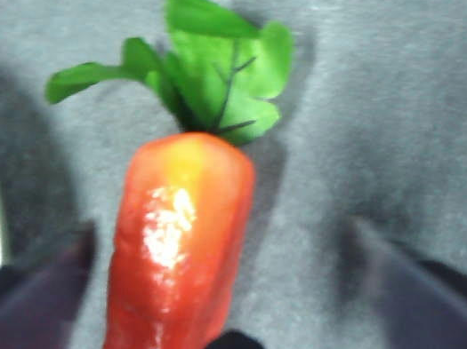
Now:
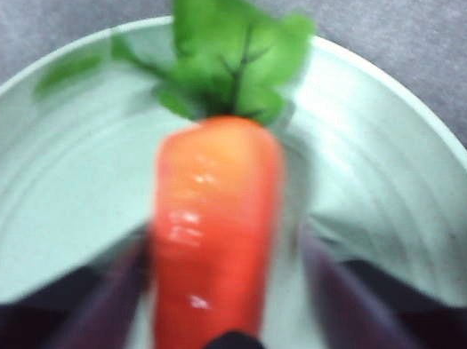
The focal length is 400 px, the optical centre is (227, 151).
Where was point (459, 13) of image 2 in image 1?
[24, 2]
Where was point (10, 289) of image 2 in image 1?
out of view
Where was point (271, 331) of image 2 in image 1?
out of view
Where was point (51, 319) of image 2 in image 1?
on the gripper
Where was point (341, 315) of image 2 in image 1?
on the gripper
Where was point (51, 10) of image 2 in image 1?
out of view
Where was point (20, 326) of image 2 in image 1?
on the gripper
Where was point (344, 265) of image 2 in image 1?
on the gripper
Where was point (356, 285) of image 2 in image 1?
on the gripper
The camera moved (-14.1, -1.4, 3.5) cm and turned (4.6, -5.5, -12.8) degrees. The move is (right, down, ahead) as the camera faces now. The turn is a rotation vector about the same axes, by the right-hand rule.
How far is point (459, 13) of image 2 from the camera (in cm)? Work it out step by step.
In image 1: (24, 2)
Lens distortion: small
Corrected for the turn = (24, 2) rotated by (-4.6, 5.5, 12.8) degrees = (106, 8)
Disparity in x = 106 − 459 = -353 px
Pixels from centre = 106 − 227 = -121 px
Depth = (focal length × move right − pixels from centre × move ahead) ÷ disparity = (400 × (-14.1) − (-121) × 3.5) ÷ (-353) = (-5640 − (-423.5)) ÷ (-353) = -5216.5 ÷ (-353) = 14.8 cm
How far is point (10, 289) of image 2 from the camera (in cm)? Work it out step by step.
In image 1: out of view, so can't triangulate
Depth ≈ 14.8 cm
